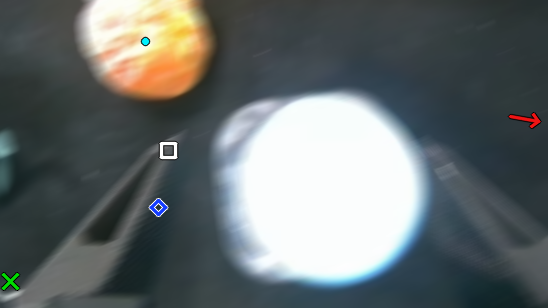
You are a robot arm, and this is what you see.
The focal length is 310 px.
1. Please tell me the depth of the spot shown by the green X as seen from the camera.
Roughly 22.3cm.
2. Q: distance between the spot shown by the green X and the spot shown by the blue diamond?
Roughly 21.8cm.
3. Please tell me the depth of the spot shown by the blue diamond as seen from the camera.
Roughly 9.5cm.
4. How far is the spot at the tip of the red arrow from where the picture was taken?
Roughly 20.9cm.
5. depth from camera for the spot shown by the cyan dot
Roughly 18.0cm.
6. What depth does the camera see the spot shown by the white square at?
Roughly 10.8cm.
